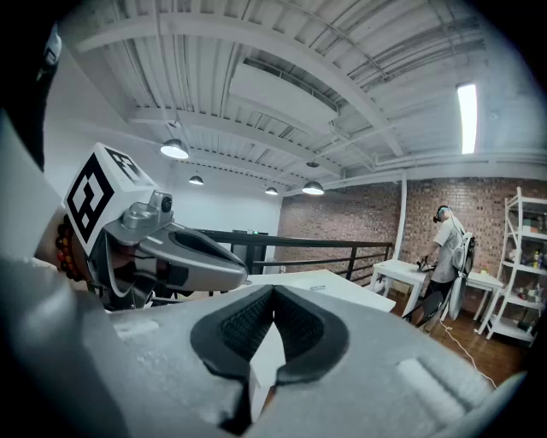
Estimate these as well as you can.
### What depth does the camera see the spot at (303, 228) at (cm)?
531.4 cm, roughly.

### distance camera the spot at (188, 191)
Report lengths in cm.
480.5 cm, roughly.

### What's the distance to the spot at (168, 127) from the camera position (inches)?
It's 92.2 in away.

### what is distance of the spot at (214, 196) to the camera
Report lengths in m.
5.229 m from the camera.

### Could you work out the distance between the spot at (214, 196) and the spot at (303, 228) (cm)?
Straight line: 407.9 cm.

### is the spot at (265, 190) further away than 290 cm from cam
yes

